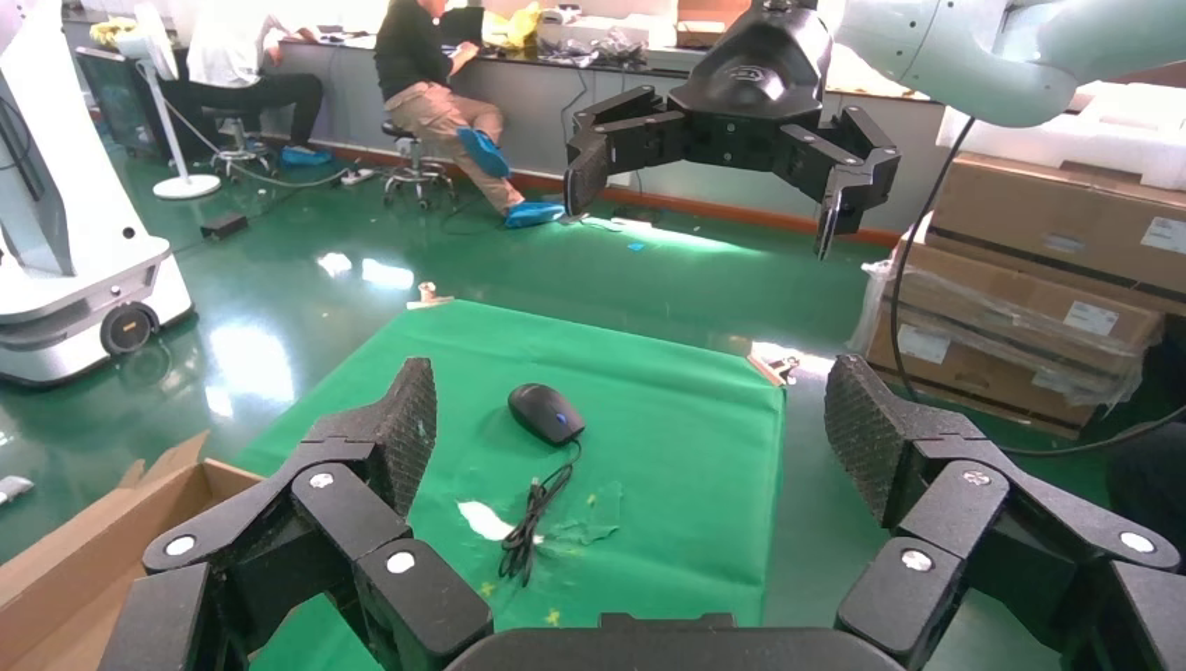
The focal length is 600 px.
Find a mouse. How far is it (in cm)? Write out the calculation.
Location: (546, 413)
Edges: (519, 387), (571, 439)
Size in the image = √((571 − 519)² + (439 − 387)²) = 74 px
Actual size ≈ 8.5 cm
Depth = focal length × actual size ÷ size in the image = 600 × 8.5 ÷ 74 = 68.9 cm
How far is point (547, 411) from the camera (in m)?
0.656
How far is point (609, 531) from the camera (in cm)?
55.0
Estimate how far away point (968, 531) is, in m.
0.091
